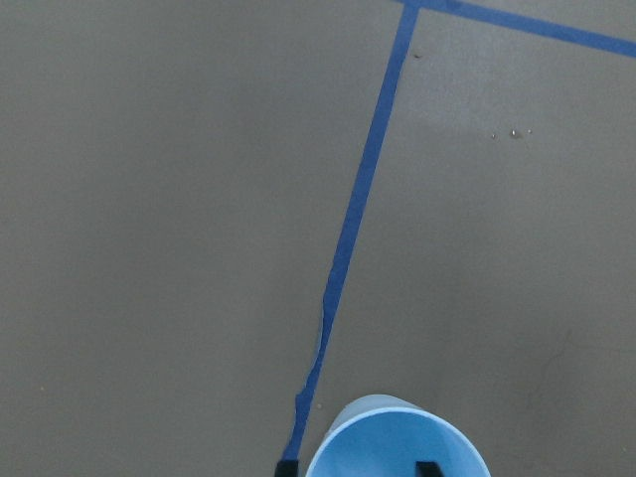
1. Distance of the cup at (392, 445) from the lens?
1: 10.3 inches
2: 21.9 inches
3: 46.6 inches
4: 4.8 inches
1
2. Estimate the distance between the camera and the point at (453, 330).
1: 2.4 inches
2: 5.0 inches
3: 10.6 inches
3
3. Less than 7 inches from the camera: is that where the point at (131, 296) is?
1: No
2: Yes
1
